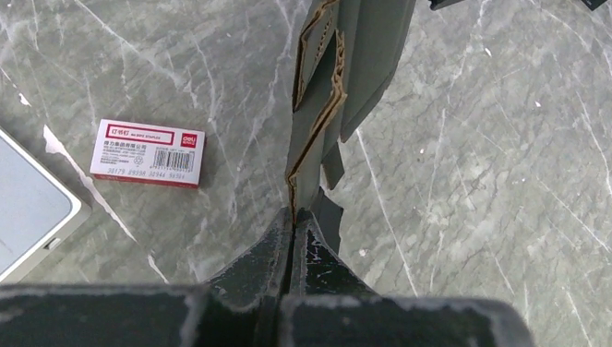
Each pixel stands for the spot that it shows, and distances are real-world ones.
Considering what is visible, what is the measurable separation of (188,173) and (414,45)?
22.5 cm

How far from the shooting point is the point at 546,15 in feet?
1.304

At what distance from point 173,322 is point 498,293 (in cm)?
32.8

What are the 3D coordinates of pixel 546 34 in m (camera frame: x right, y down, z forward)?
(0.241, -0.139, 0.390)

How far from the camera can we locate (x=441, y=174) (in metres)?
0.324

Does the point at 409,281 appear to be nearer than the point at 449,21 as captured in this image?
Yes

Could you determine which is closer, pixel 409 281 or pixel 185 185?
pixel 185 185

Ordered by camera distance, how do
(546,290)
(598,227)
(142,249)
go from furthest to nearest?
(598,227) → (546,290) → (142,249)

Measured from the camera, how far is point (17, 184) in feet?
0.788

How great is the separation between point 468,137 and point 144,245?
26.9cm

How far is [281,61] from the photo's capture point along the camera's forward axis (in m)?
0.321

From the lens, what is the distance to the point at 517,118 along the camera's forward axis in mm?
355

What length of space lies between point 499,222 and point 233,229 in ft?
0.704

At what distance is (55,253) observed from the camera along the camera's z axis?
25.4cm

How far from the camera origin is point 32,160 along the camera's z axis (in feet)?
0.805

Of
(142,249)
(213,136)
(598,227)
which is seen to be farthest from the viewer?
(598,227)

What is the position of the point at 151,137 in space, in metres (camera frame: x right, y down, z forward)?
(-0.104, -0.024, 0.270)

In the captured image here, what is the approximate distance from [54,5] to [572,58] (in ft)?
1.524

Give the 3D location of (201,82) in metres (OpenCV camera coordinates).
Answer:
(-0.079, -0.069, 0.304)

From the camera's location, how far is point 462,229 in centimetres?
31.5

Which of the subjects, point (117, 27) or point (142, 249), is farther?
point (117, 27)

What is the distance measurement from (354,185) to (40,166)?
0.686 ft

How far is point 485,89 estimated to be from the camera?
35.6 cm
